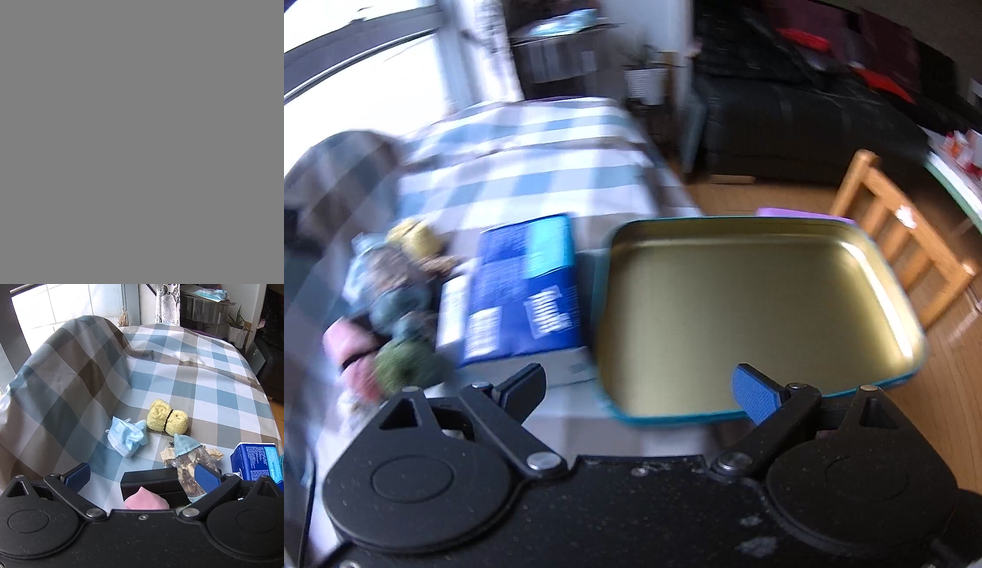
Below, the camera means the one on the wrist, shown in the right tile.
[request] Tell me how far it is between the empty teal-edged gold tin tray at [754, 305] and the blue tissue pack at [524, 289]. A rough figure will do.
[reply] Just about 0.20 metres.
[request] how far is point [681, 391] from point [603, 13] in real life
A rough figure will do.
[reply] I'd say 1.22 metres.
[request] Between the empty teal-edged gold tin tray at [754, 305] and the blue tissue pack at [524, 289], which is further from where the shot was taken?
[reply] That's the empty teal-edged gold tin tray.
